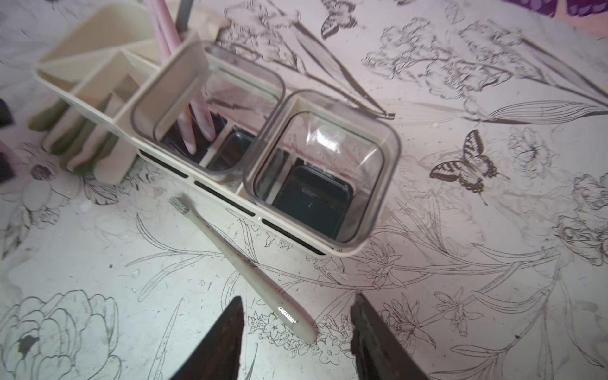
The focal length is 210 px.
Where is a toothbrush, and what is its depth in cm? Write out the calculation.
Pixel: (292, 317)
Endpoints: (174, 196), (315, 340)
Size in the image = √((315 - 174)² + (340 - 196)²) = 202 px
Actual size ≈ 18.5 cm
Depth = focal length · actual size / size in the image = 210 · 18.5 / 202 = 19.2 cm
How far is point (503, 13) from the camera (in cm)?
33.3
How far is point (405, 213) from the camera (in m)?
0.23
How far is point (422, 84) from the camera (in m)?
0.28
